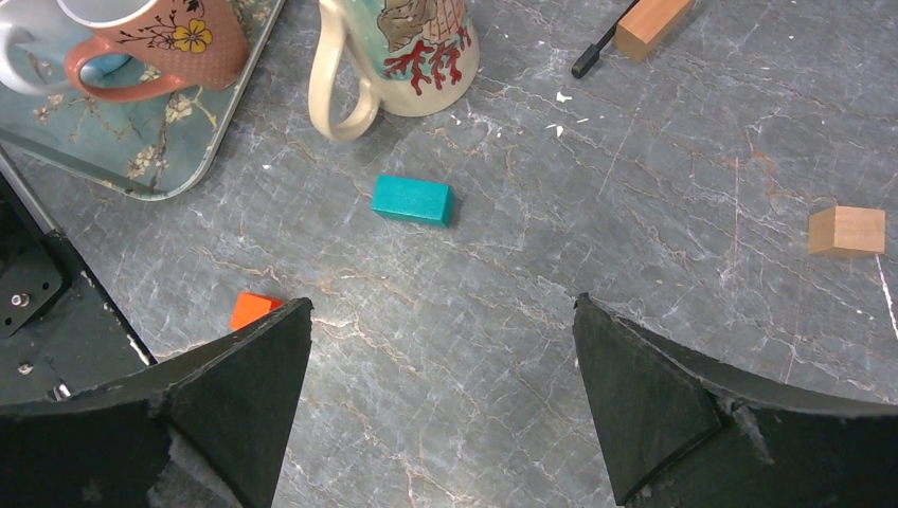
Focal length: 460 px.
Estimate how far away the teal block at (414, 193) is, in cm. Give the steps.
Actual span ≈ 2.8 cm
Edges: (409, 221), (417, 179)
Apparent span = sqrt((417 - 409)^2 + (221 - 179)^2) = 43 px
Distance = focal length * actual span / apparent span = 460 * 2.8 / 43 = 30.0 cm
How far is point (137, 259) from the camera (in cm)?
35.8
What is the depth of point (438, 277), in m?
0.318
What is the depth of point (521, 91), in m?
0.330
